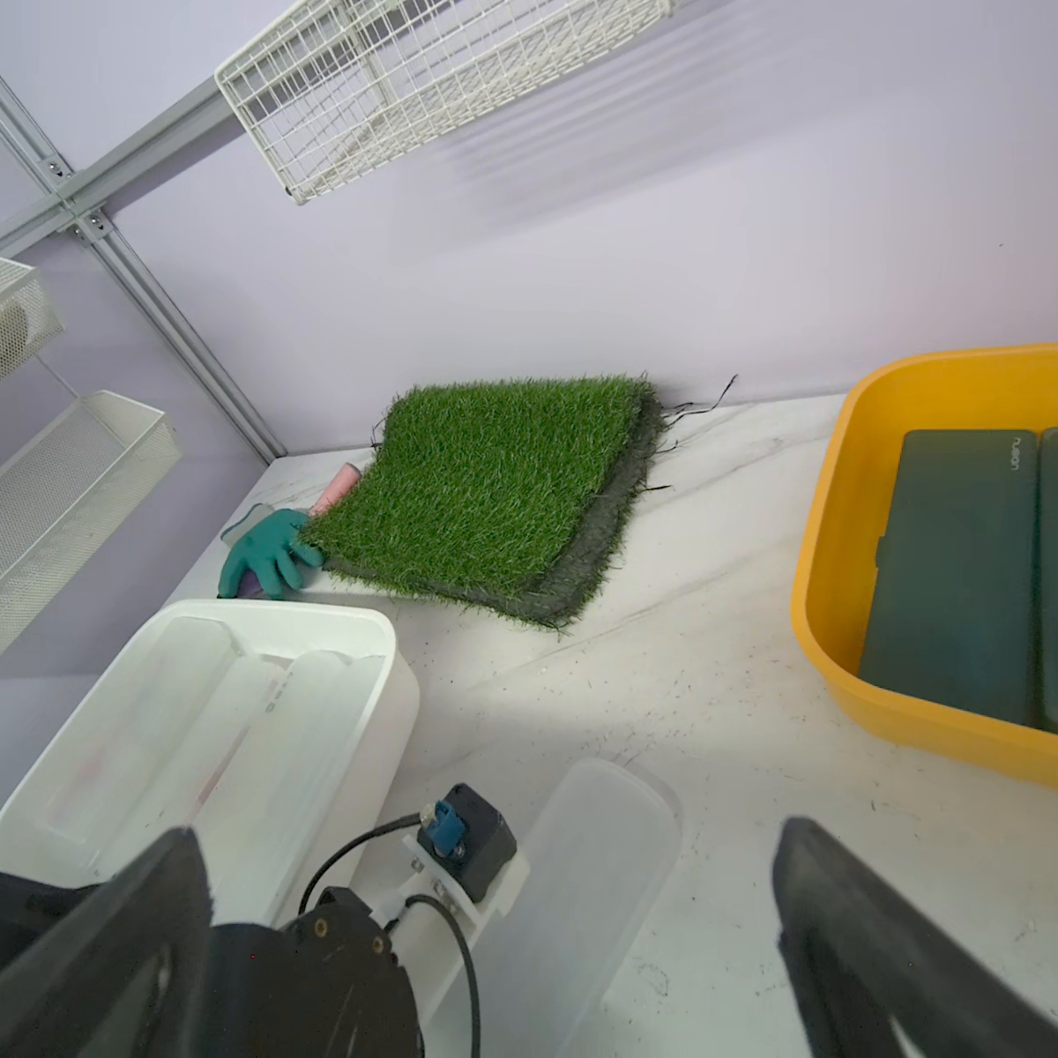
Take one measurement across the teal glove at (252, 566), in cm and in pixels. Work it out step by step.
True size ≈ 11.0 cm
Opposite edges: (219, 581), (304, 543)
Size in the image = √((304 − 219)² + (581 − 543)²) = 93 px
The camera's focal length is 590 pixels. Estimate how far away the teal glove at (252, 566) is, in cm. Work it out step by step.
Depth = focal length × true size ÷ size in the image = 590 × 11.0 ÷ 93 = 69.8 cm
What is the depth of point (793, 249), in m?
0.466
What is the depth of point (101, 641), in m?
0.768
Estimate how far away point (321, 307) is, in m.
0.715
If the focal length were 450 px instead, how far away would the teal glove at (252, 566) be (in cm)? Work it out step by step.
Depth = focal length × true size ÷ size in the image = 450 × 11.0 ÷ 93 = 53.2 cm
